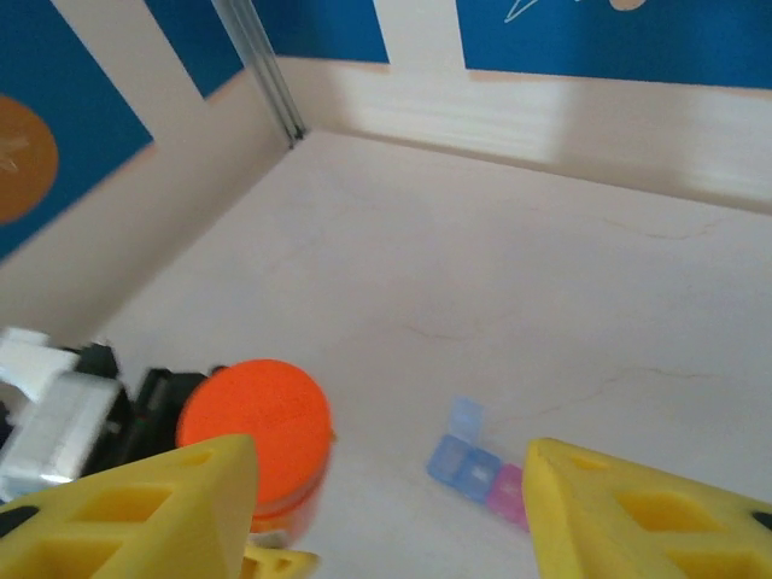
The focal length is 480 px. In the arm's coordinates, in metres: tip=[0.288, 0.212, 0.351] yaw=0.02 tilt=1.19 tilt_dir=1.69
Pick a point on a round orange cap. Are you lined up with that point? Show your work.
Round orange cap: pixel (263, 398)
Where the gripper would land if it went straight down: below the picture
Offset right in the picture ~ -0.056 m
Offset up in the picture ~ 0.043 m
Picture right, in the arm's axes = (cos(yaw), sin(yaw)) = (cos(0.02), sin(0.02)) = (1.000, 0.020)
Picture up, in the arm's axes = (-sin(yaw), cos(yaw)) = (-0.020, 1.000)
Move = offset right * picture right + offset up * picture up = -0.056 * (1.000, 0.020) + 0.043 * (-0.020, 1.000) = (-0.057, 0.042) m
Goal = tip + move = (0.288, 0.212) + (-0.057, 0.042) = (0.231, 0.254) m
Length of the move = sqrt((-0.057)**2 + 0.042**2) = 0.071 m
Lined up (within 0.02 m)? 0.071 >= 0.02, so no
